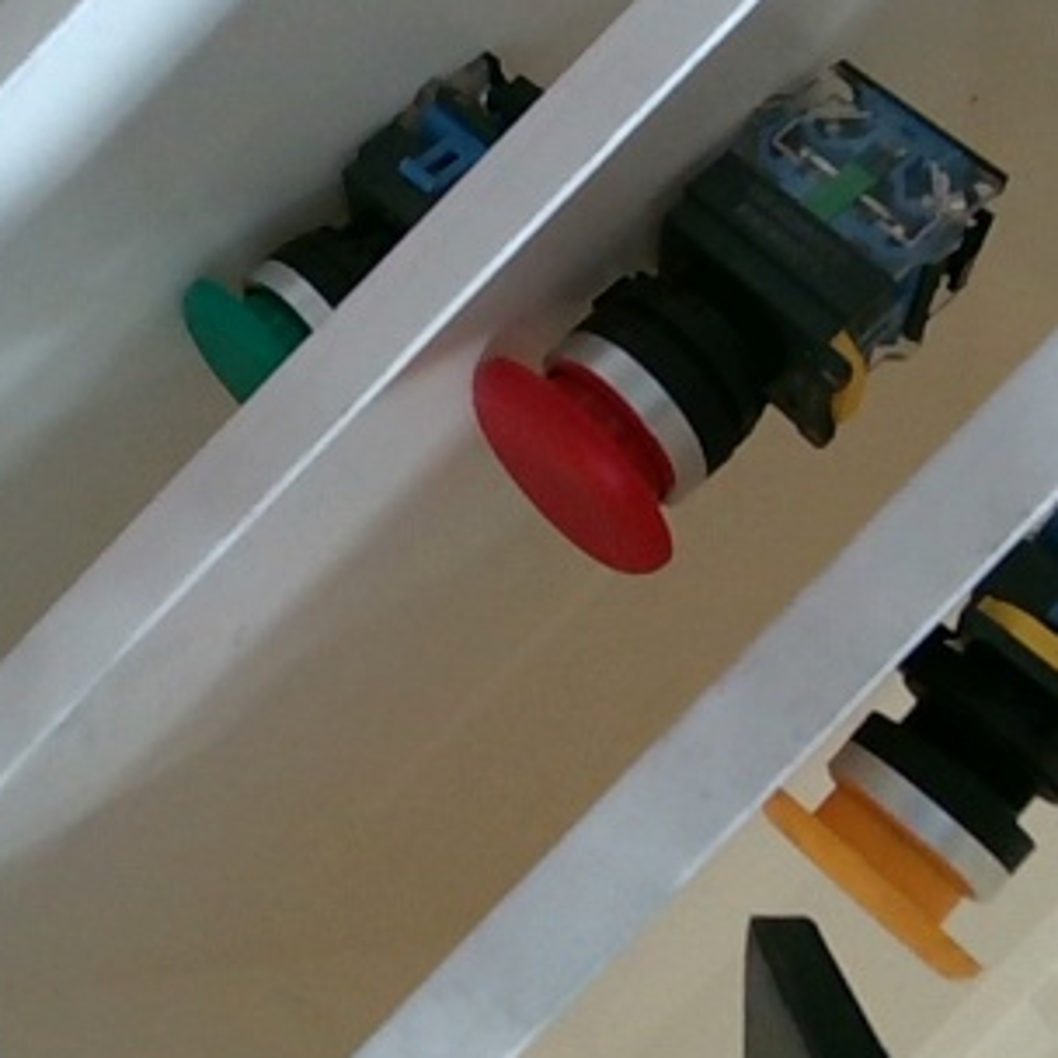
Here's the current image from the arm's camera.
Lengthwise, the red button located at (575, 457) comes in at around 3.9 centimeters.
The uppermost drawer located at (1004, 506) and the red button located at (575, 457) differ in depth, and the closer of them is the uppermost drawer.
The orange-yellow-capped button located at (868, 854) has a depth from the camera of 18.5 centimeters.
